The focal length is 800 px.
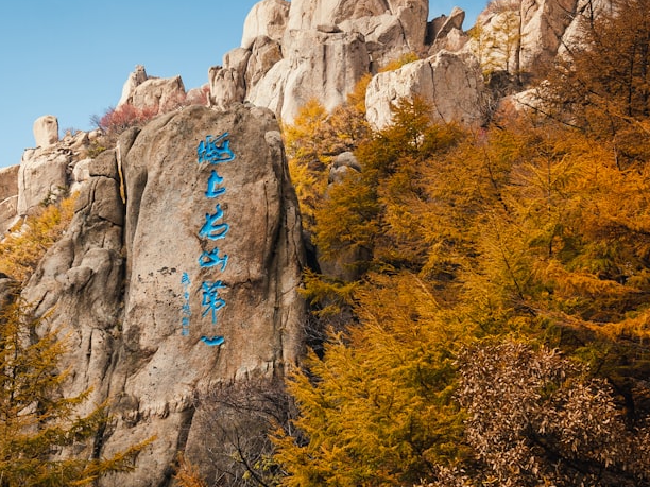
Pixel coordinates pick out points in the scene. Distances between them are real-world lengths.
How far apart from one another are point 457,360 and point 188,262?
884cm

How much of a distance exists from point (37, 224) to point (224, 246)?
18084 mm

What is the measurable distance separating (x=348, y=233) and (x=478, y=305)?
7.68 m

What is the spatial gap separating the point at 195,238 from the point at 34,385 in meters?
6.63

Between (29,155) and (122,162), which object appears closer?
(122,162)

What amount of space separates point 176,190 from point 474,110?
14072mm

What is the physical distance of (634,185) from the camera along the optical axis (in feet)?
29.5

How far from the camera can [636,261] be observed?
31.1ft

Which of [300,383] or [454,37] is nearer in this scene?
[300,383]

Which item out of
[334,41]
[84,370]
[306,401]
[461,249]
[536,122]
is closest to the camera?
[306,401]

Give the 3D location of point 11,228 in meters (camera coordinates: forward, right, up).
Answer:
(36.89, -14.93, 0.72)

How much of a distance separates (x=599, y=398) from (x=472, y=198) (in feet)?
22.6

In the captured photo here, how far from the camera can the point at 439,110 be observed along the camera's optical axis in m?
27.5

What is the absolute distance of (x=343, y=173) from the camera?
65.1 ft

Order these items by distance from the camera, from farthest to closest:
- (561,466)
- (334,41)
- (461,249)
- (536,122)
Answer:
(334,41) > (536,122) > (461,249) > (561,466)

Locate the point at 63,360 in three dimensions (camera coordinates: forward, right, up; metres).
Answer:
(16.03, -5.40, -2.41)

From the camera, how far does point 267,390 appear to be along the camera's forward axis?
579 inches

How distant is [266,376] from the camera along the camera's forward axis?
1561 centimetres

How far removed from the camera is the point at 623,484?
860cm

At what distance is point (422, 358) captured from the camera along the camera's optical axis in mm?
9135

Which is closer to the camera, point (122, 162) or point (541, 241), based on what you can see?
point (541, 241)

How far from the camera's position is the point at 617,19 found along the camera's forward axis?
15340mm

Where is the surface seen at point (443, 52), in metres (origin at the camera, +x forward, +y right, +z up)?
(28.67, 4.10, 6.69)
